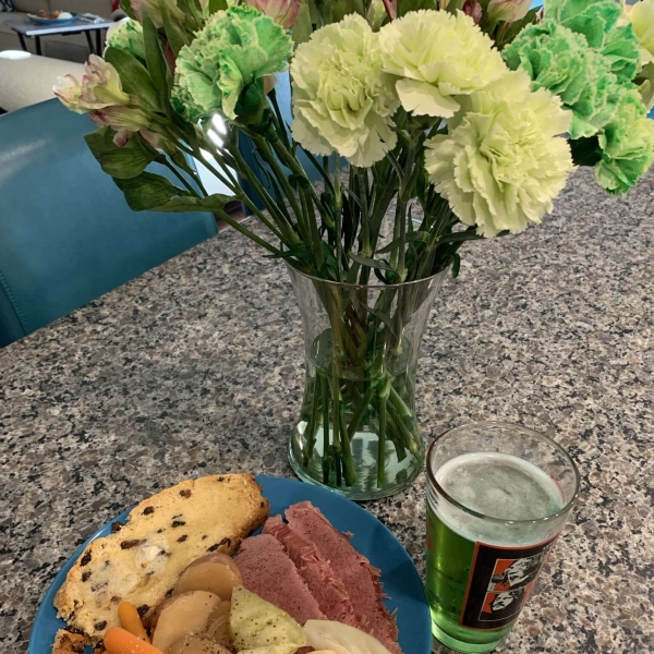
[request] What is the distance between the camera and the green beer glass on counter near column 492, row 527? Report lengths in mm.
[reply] 606 mm
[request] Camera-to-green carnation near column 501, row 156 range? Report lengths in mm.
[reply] 504 mm
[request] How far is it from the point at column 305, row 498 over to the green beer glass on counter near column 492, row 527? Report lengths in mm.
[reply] 174 mm
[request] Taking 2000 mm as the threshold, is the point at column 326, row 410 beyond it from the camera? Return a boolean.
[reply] false
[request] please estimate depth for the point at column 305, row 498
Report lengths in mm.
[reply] 735 mm
